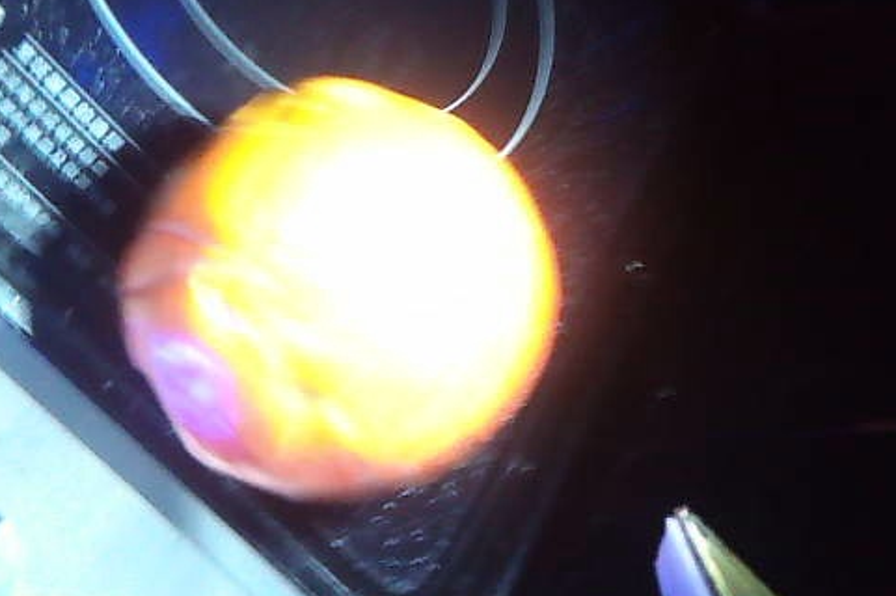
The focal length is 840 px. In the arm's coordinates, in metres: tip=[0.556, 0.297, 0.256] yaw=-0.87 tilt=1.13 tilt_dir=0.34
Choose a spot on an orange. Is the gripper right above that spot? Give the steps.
Orange: at (265, 274)
Spot straight below the gripper: (82, 558)
Error right in the image ~ 0.000 m
Error up in the image ~ 0.038 m
Image right, in the arm's axes = (cos(yaw), sin(yaw)) = (cos(-0.87), sin(-0.87)) = (0.645, -0.764)
Image up, in the arm's axes = (-sin(yaw), cos(yaw)) = (0.764, 0.645)
Move = error right * image right + error up * image up = 0.000 * (0.645, -0.764) + 0.038 * (0.764, 0.645) = (0.029, 0.025) m
Target = tip + move = (0.556, 0.297) + (0.029, 0.025) = (0.585, 0.322) m
Distance to move = sqrt(0.029**2 + 0.025**2) = 0.038 m
Lined up (within 0.02 m)? 0.038 >= 0.02, so no
